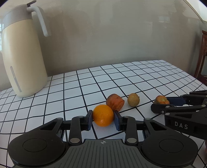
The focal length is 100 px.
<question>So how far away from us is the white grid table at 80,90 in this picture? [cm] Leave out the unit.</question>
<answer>25</answer>
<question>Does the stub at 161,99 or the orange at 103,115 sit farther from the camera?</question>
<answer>stub</answer>
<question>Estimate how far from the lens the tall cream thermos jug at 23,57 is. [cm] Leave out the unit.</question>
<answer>17</answer>
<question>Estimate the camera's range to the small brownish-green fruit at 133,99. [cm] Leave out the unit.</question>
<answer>18</answer>
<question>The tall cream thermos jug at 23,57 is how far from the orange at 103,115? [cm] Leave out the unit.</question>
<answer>24</answer>
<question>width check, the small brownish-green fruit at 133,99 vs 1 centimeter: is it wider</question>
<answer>Yes</answer>
